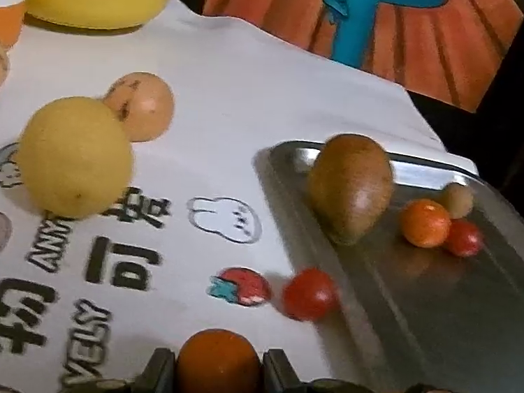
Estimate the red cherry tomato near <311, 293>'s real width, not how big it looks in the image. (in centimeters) 2.5
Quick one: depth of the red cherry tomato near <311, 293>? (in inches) 9.0
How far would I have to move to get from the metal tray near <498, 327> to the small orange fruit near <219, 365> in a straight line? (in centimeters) 20.9
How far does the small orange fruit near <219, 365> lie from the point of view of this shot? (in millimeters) 138
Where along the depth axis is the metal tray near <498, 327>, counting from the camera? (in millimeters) 268
